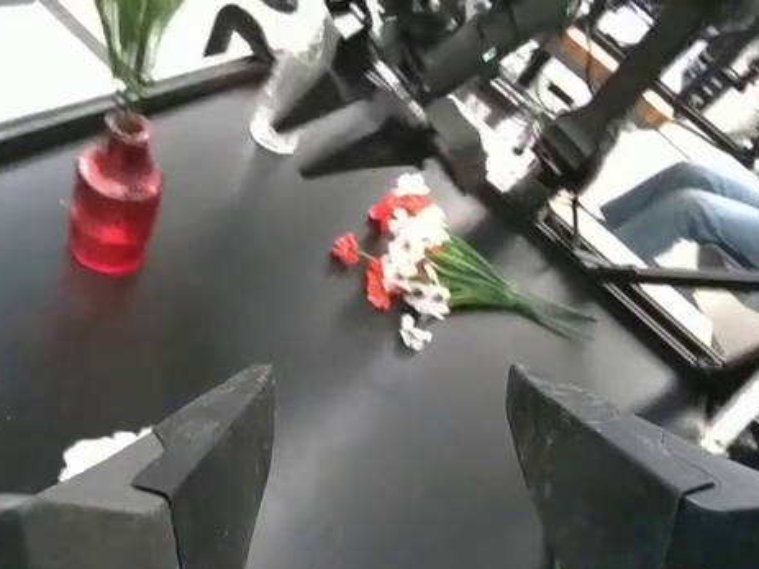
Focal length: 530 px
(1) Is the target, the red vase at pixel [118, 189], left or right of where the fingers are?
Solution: Left.
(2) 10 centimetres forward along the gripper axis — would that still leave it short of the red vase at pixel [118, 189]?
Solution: Yes.
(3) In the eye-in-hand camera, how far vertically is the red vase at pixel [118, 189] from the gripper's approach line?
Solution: Up: 0.2 centimetres.
